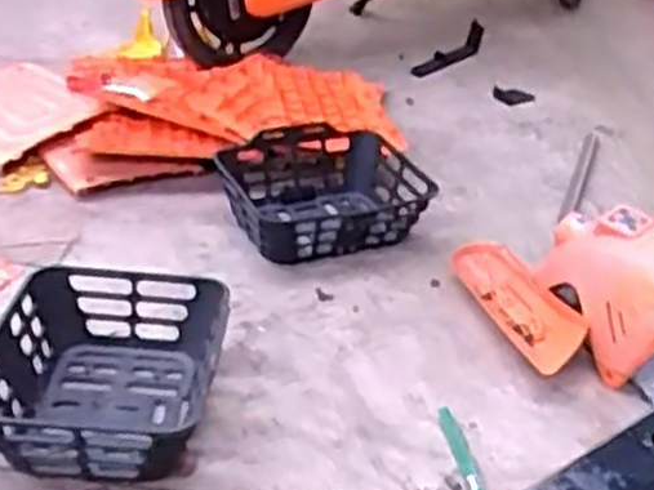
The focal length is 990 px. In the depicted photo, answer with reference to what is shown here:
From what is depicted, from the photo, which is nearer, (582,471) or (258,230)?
(582,471)

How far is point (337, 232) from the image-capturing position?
1.724m

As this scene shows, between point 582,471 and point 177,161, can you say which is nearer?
point 582,471

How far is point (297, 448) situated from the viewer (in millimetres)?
1312

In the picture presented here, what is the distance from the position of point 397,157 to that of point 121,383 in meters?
0.782

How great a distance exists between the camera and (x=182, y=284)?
1.471 metres

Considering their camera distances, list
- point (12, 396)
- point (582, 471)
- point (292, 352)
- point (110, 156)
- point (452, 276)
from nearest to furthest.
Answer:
point (582, 471), point (12, 396), point (292, 352), point (452, 276), point (110, 156)

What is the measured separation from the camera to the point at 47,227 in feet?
5.798

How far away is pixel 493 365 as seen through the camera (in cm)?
141.7

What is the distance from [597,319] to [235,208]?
2.259 feet

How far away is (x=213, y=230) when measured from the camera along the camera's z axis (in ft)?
5.914

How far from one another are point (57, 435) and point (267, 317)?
0.445 metres

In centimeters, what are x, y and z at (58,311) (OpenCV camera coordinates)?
(-38.3, 9.5, 142.9)

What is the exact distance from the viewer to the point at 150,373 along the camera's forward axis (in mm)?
1415

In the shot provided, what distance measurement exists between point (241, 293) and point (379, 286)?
0.244m

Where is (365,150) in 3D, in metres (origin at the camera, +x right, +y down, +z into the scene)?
(0.077, -0.188, 1.955)

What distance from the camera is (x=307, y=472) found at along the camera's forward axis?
128.3 centimetres

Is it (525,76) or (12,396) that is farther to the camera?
(525,76)

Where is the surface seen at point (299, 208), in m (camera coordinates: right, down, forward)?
(-0.053, -0.072, 1.929)

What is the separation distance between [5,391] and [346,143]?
2.954ft

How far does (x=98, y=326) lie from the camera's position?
4.730 ft

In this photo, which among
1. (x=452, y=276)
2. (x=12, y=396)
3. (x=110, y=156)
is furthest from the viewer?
(x=110, y=156)

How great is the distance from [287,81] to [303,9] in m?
0.421
